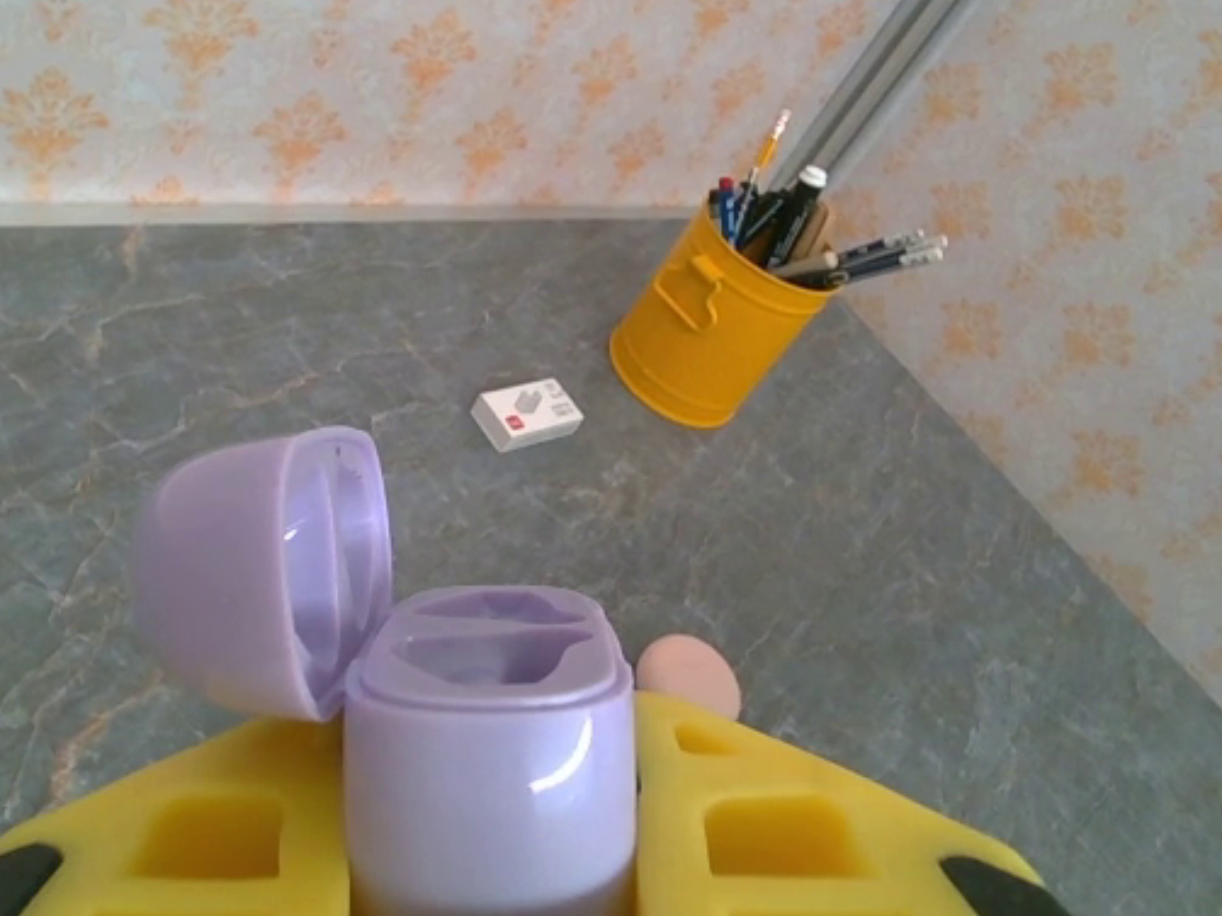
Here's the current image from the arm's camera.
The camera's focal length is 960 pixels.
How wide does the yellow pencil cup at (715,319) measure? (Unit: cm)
~8cm
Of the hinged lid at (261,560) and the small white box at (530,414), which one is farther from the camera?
the small white box
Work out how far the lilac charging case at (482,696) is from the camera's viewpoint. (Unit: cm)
~6cm
